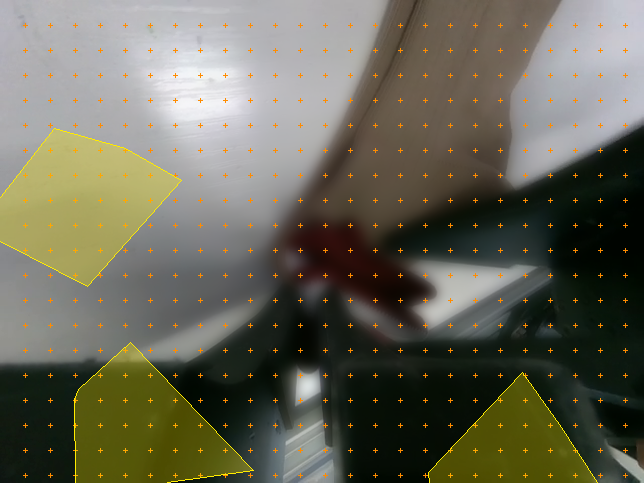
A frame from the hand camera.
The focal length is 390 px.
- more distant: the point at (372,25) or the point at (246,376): The point at (372,25)
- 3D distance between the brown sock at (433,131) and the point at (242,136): 79 mm
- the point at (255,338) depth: 91 mm
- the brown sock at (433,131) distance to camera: 151 mm
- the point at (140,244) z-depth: 107 mm
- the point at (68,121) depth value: 81 mm
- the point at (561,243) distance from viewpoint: 162 mm
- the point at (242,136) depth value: 108 mm
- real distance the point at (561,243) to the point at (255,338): 136 mm
